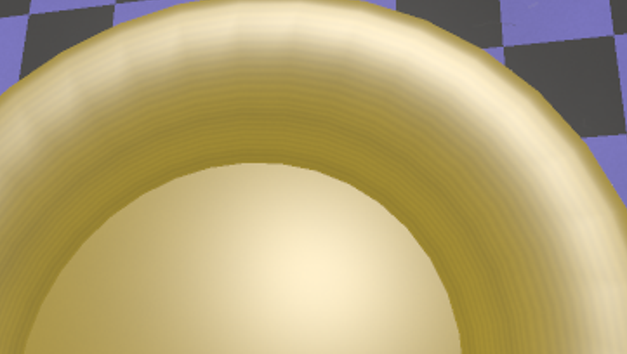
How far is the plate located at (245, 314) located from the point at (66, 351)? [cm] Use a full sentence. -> A straight line from the plate located at (245, 314) to the point at (66, 351) would be 4.0 cm long.
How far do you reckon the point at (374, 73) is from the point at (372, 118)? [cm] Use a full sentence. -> The direct distance between the point at (374, 73) and the point at (372, 118) works out to 1.0 cm.
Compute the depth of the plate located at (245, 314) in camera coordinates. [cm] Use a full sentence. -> The camera sees the plate located at (245, 314) at a depth of 17.8 cm.
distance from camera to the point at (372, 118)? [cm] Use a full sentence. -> From the viewpoint of this photo, the point at (372, 118) is 18.1 cm away.
